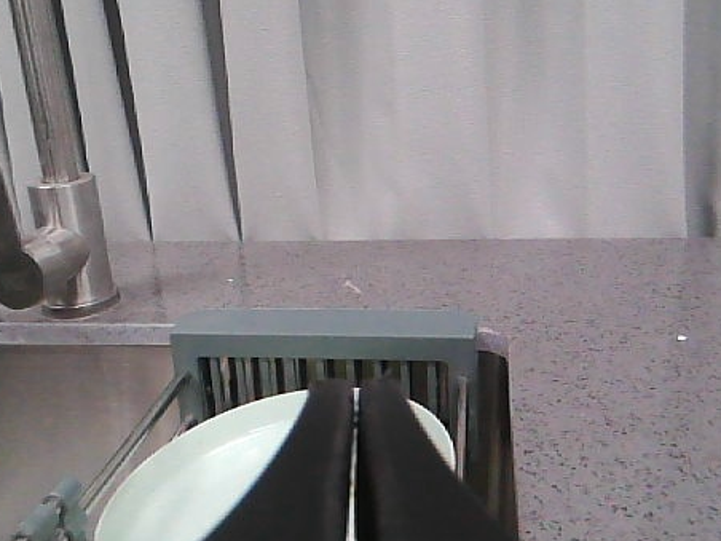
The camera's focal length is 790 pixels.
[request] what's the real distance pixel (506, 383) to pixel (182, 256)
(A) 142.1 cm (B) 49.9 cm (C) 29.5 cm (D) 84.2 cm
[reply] C
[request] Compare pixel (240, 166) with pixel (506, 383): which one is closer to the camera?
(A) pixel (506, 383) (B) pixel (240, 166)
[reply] A
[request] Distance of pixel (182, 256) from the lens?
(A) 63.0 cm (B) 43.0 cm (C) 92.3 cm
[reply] A
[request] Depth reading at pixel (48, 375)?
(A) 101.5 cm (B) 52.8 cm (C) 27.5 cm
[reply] B
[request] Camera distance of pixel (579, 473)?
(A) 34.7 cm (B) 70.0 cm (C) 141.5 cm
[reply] A
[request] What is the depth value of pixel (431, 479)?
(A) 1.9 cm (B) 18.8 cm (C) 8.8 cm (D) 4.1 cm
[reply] C
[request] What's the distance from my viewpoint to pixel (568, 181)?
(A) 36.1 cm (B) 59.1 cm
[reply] B
